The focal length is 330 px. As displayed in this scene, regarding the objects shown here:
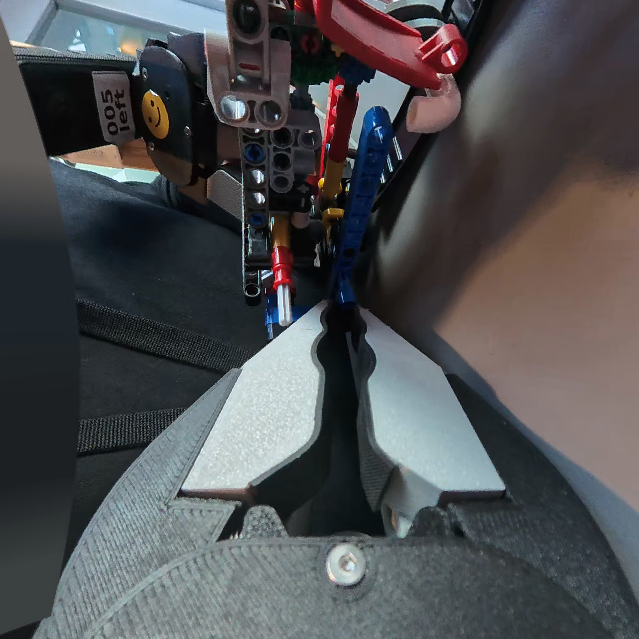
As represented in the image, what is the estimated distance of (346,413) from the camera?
184mm

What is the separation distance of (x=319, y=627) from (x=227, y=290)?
0.780ft

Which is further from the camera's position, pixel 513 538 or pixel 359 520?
pixel 359 520

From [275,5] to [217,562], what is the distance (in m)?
0.11

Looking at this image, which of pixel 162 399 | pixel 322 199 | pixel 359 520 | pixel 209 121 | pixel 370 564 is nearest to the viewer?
pixel 370 564

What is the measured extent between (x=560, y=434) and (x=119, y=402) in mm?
211

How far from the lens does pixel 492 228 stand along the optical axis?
88 mm

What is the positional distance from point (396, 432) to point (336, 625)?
0.127ft

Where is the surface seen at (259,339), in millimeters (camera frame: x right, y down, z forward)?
(-41, 15, 237)

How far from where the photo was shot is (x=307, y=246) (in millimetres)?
141

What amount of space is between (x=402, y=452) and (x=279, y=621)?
0.04m

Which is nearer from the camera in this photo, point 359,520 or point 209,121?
point 359,520

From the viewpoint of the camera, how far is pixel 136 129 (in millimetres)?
245

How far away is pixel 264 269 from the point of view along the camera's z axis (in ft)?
0.46

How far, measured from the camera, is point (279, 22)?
83 mm

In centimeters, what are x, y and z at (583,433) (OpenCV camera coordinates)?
(5.4, 2.3, 6.1)

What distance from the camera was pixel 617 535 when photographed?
0.05 m

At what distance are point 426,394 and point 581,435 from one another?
3.4 cm

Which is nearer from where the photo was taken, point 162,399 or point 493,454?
point 493,454

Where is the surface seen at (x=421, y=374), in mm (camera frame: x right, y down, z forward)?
(30, 16, 92)

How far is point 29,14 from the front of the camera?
3272mm

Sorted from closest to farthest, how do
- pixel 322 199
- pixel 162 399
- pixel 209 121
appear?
pixel 322 199, pixel 162 399, pixel 209 121

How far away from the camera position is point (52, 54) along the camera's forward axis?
0.604 feet
